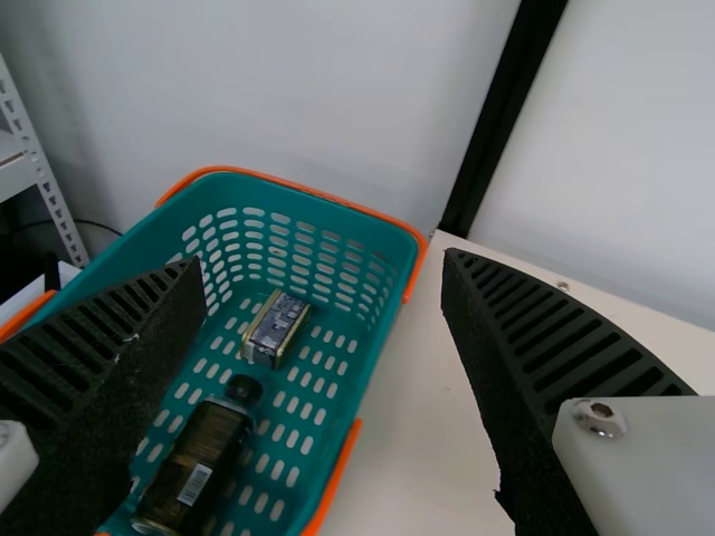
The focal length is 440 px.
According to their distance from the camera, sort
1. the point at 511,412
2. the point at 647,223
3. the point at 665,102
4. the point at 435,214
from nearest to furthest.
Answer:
the point at 511,412 < the point at 665,102 < the point at 647,223 < the point at 435,214

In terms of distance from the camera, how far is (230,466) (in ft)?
1.374

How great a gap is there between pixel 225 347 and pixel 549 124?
45.3cm

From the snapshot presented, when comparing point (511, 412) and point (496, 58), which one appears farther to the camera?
point (496, 58)

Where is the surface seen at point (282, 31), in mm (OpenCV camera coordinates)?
(-90, -272, 514)

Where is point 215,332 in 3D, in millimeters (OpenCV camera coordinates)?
(-179, 89, 546)

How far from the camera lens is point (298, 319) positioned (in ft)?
1.715

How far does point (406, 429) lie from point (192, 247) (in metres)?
0.291

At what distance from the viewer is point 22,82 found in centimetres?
73.8

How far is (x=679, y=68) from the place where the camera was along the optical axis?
1.309ft

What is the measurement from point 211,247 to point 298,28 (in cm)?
27.4

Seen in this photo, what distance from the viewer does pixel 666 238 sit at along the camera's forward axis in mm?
506

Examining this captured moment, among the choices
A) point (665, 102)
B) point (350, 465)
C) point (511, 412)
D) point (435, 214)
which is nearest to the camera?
point (511, 412)

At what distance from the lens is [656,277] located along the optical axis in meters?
0.542

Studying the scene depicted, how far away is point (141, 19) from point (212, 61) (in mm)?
110

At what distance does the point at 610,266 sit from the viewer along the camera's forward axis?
0.555 metres

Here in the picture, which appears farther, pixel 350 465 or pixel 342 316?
pixel 342 316

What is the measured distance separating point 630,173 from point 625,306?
0.506ft

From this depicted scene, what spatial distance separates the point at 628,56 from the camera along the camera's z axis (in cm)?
40.6

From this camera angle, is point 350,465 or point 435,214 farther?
point 435,214

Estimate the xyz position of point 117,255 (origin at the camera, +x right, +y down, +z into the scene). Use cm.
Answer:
(-21.0, -0.5, 37.9)

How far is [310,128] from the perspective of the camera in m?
0.590

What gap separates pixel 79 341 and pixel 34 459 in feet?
0.092
